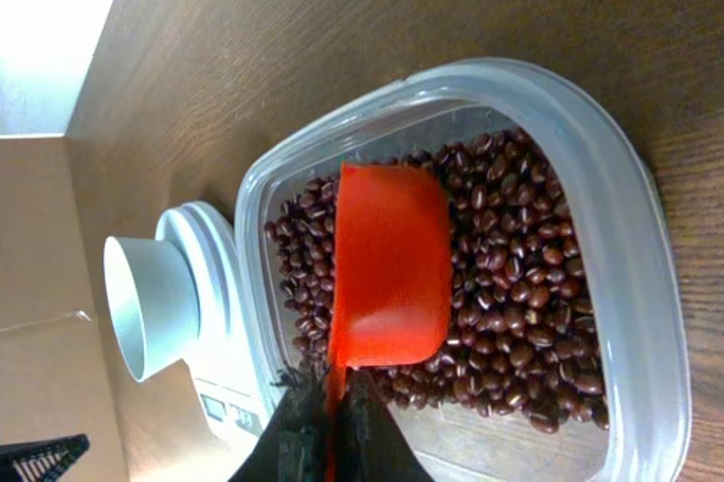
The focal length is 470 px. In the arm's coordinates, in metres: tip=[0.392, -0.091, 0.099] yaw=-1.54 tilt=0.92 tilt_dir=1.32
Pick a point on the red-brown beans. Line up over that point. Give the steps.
Red-brown beans: pixel (517, 295)
Spot straight below the gripper: (541, 304)
Error right in the image ≈ -0.006 m
Error up in the image ≈ 0.002 m
Image right, in the arm's axes = (cos(yaw), sin(yaw)) = (cos(-1.54), sin(-1.54)) = (0.031, -1.000)
Image up, in the arm's axes = (-sin(yaw), cos(yaw)) = (1.000, 0.031)
Move = error right × image right + error up × image up = -0.006 × (0.031, -1.000) + 0.002 × (1.000, 0.031) = (0.002, 0.006) m
New position = tip + move = (0.392, -0.091) + (0.002, 0.006) = (0.394, -0.085) m
Length of the move = √(0.002² + 0.006²) = 0.006 m
Already lined up (within 0.02 m)? 0.006 < 0.02, so yes
